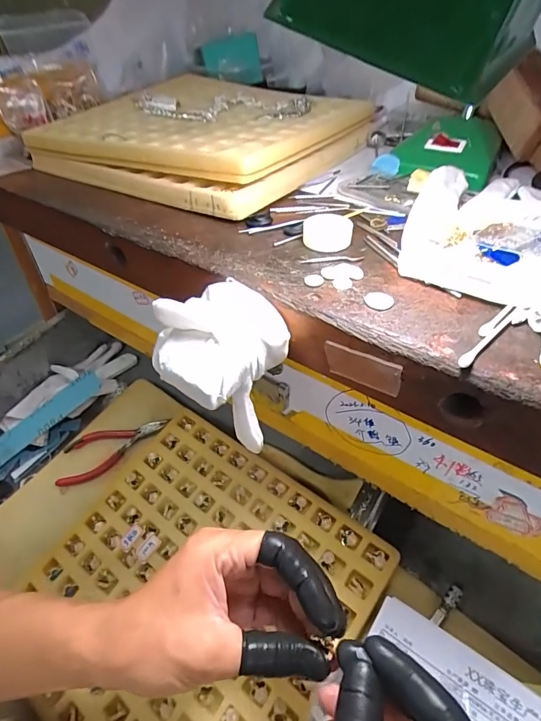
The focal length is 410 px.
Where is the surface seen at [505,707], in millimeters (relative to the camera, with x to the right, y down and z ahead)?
(144, 213, 250)

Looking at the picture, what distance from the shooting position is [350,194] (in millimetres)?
331

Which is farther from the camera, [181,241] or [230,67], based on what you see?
[230,67]

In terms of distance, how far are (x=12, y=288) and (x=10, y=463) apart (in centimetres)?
136.8

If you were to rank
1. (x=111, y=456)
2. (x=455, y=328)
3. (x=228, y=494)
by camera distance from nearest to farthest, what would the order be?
(x=455, y=328), (x=228, y=494), (x=111, y=456)

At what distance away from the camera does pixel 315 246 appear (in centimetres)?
27.0

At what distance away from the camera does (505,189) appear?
306mm

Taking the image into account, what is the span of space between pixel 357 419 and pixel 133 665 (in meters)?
0.18

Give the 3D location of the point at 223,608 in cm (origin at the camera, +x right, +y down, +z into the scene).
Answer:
(-2.7, 14.2, 23.2)

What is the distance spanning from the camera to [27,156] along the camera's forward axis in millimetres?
432

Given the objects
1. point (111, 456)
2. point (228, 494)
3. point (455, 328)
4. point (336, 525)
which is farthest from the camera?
point (111, 456)

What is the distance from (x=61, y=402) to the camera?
1.558ft

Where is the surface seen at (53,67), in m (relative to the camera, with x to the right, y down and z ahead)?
(-0.225, -0.304, 0.422)

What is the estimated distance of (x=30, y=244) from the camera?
439 mm

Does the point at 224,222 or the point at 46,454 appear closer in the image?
the point at 224,222

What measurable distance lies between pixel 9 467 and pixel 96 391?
13.4cm

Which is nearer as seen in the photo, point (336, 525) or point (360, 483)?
point (336, 525)

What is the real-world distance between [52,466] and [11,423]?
9.1cm

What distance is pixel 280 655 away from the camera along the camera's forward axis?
22.4 cm

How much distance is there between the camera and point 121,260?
1.018 ft

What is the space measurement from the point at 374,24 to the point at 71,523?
439mm

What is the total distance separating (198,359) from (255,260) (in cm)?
8.0

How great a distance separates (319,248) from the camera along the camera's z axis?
0.881 feet
